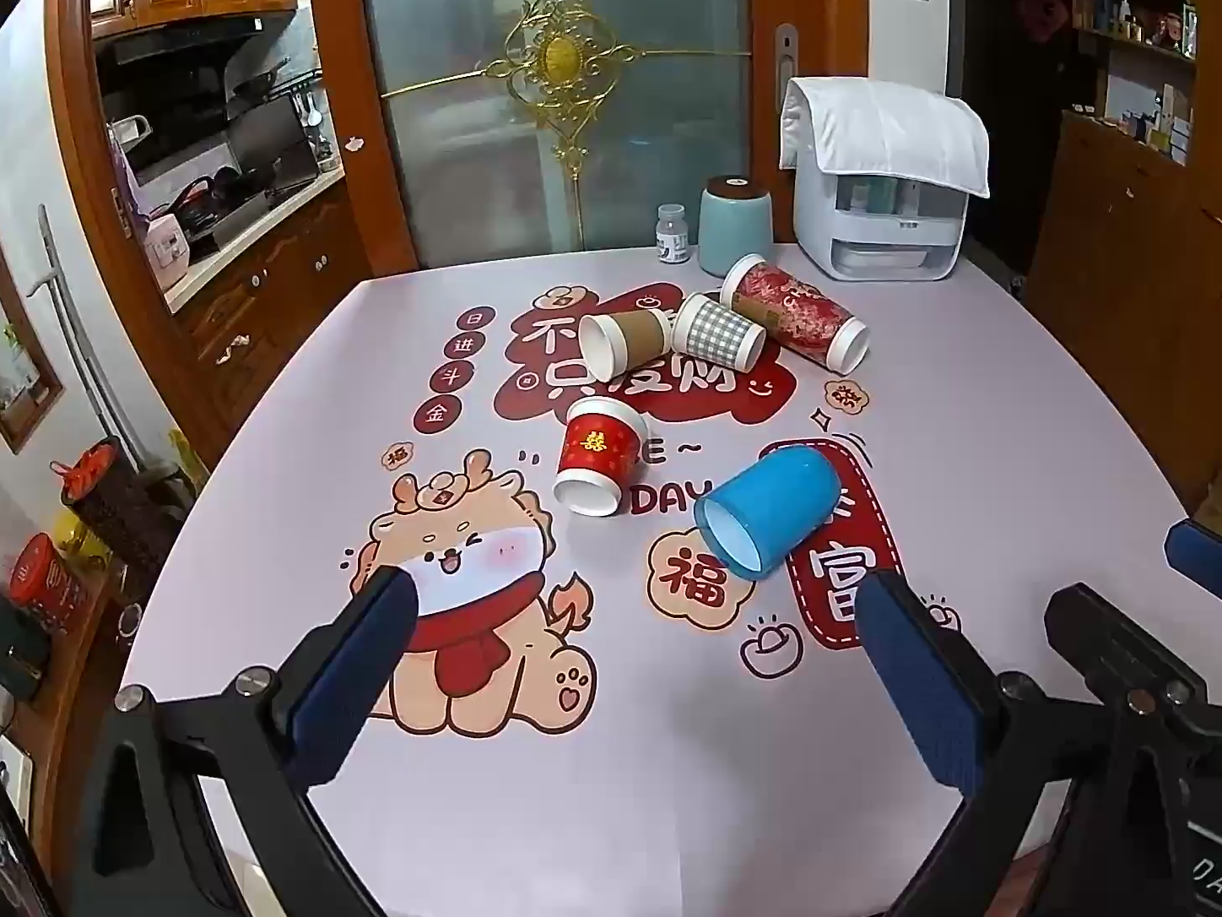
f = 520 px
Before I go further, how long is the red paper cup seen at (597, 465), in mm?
Looks like 99 millimetres.

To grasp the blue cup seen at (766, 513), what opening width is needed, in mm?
70 millimetres

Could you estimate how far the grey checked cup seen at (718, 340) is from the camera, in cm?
54.5 centimetres from the camera.

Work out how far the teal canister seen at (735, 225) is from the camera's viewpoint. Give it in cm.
67.7 centimetres.

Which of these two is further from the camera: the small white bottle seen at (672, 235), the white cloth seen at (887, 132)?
The small white bottle, it's more distant.

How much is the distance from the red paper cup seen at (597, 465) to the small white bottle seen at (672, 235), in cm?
I'd say 49.0 centimetres.

